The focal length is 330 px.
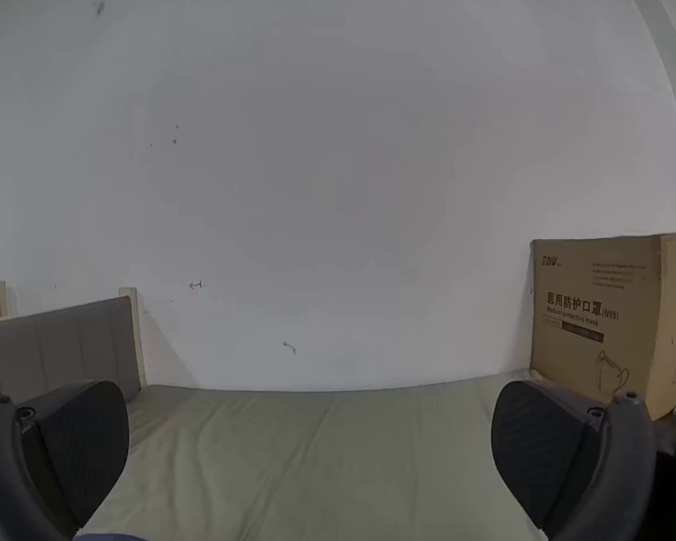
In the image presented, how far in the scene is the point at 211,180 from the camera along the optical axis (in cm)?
108.1

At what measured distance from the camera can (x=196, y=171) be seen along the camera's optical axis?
1076 mm

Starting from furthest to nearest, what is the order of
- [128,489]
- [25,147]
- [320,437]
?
[25,147] → [320,437] → [128,489]

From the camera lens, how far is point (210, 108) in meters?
1.061

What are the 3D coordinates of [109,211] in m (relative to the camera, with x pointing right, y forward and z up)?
(-0.904, 1.070, 0.214)

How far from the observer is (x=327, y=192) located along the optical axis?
1100 millimetres

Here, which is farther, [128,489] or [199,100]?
[199,100]

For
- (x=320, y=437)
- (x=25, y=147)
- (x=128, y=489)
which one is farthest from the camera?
(x=25, y=147)

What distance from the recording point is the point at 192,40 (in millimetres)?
1034

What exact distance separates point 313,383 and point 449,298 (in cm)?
56.9

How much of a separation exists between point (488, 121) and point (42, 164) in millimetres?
1963

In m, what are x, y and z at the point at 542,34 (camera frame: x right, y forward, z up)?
(0.998, 1.065, 1.052)

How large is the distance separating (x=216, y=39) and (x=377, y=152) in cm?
82.0

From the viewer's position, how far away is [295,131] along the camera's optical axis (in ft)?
3.546

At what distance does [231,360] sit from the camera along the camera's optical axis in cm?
112.2

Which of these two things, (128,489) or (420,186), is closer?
(128,489)

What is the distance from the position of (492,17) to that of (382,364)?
1543 mm

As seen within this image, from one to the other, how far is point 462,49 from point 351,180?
75.2cm

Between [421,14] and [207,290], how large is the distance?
1419mm

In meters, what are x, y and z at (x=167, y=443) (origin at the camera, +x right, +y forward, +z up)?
(-0.434, 0.715, -0.473)

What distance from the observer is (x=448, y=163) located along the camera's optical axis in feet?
3.639

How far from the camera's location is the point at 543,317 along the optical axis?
1.080 meters
